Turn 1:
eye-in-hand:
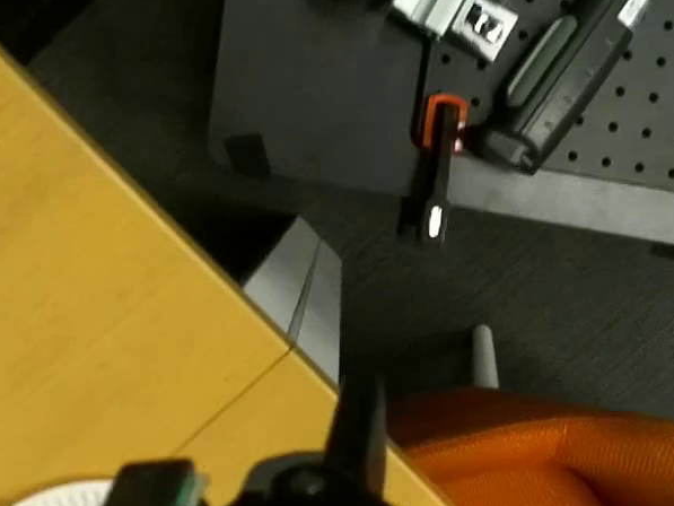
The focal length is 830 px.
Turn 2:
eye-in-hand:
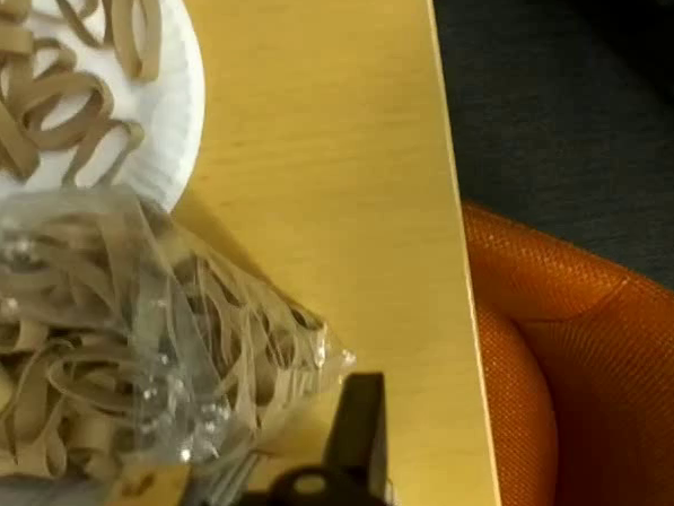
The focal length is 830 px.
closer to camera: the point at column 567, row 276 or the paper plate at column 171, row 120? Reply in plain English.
Between the point at column 567, row 276 and the paper plate at column 171, row 120, the one that comes first in depth is the paper plate at column 171, row 120.

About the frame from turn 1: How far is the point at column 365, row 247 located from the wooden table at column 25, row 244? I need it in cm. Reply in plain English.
In the real scene, the point at column 365, row 247 and the wooden table at column 25, row 244 are separated by 84.8 cm, point to point.

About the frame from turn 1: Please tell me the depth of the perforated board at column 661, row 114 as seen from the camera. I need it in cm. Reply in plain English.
The camera sees the perforated board at column 661, row 114 at a depth of 58.5 cm.

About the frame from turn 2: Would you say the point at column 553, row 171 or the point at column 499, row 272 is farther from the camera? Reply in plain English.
Of the point at column 553, row 171 and the point at column 499, row 272, the camera is farther from the point at column 553, row 171.

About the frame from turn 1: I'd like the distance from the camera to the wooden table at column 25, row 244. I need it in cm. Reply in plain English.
The distance between the lens and the wooden table at column 25, row 244 is 62.2 cm.

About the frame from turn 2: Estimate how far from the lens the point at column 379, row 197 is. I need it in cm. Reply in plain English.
From the lens, the point at column 379, row 197 is about 48.5 cm away.

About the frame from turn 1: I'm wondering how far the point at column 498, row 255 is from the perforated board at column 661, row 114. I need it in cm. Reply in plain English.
The distance from the perforated board at column 661, row 114 to the point at column 498, row 255 is 84.7 cm.

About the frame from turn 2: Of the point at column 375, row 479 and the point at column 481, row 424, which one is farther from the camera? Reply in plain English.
Depth comparison of the point at column 481, row 424 and the point at column 375, row 479: the farther is the point at column 481, row 424.

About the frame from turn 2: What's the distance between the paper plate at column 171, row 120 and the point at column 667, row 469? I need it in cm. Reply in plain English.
The segment joining the paper plate at column 171, row 120 and the point at column 667, row 469 has a length of 41.8 cm.

